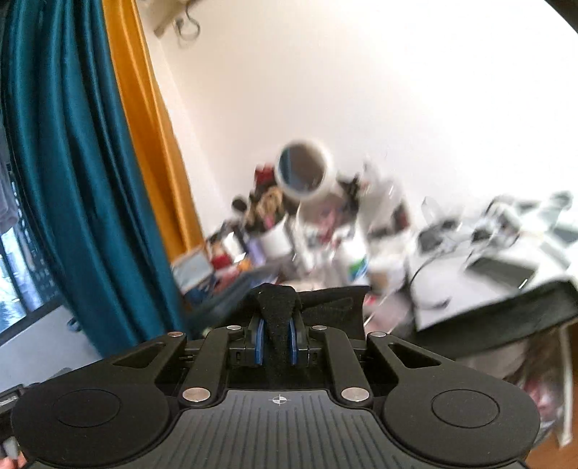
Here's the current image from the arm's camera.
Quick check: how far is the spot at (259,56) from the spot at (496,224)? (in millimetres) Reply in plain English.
The spot at (259,56) and the spot at (496,224) sit about 1044 mm from each other.

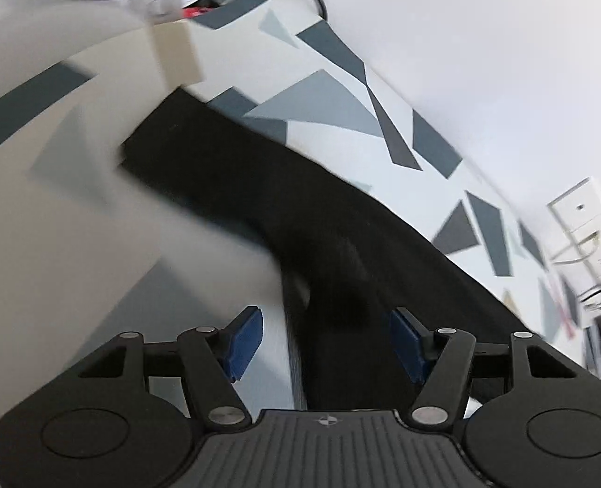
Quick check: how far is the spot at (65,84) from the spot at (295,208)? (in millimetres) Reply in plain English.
The spot at (65,84) and the spot at (295,208) sit about 172 mm from each other.

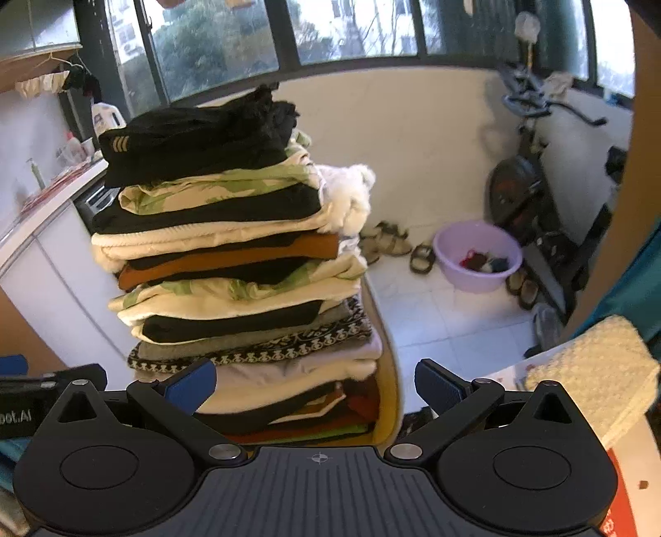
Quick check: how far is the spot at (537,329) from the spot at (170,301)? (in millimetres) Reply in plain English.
The spot at (537,329) and the spot at (170,301) sit about 1305 mm from each other.

